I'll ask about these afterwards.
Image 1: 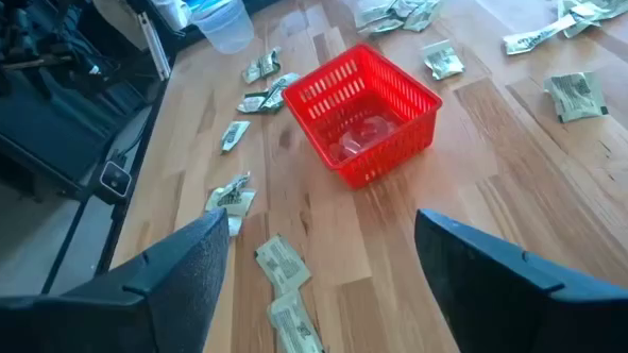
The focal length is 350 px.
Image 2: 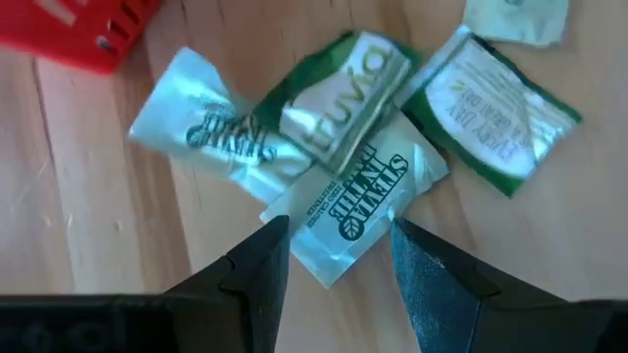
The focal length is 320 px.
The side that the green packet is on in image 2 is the right.
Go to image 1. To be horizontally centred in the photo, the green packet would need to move left.
